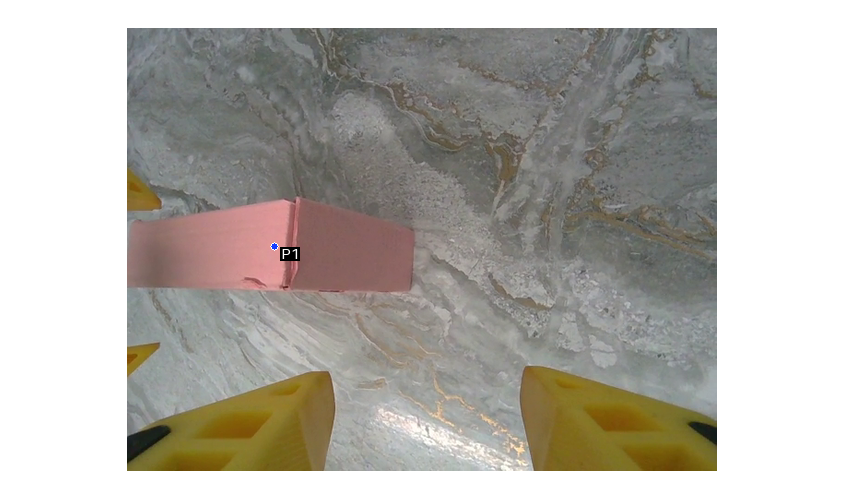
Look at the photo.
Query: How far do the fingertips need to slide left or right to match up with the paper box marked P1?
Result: The off-center distance of the paper box marked P1 from the gripper centerline is 66 mm to the left.
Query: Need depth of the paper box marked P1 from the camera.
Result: From the look of it, the paper box marked P1 is 158 mm from the camera.
